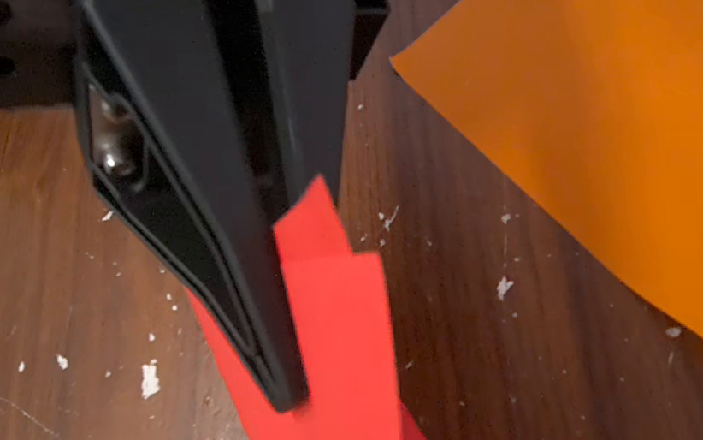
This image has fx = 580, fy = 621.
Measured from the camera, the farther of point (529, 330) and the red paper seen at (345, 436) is point (529, 330).
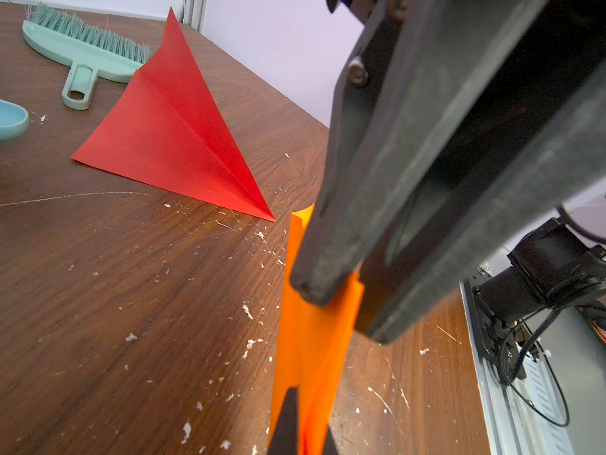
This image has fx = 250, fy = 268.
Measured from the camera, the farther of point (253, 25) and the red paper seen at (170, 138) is point (253, 25).
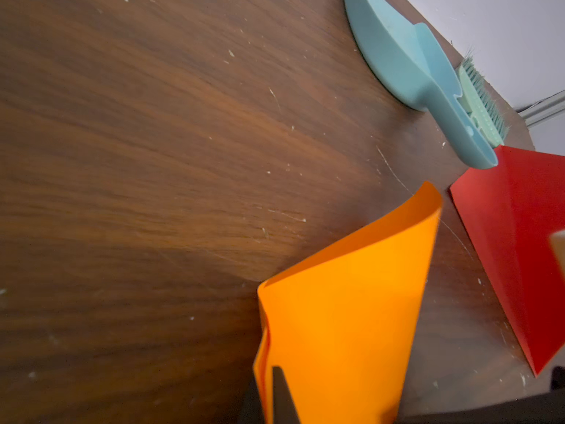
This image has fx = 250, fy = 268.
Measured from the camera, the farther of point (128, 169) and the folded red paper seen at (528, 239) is the folded red paper seen at (528, 239).
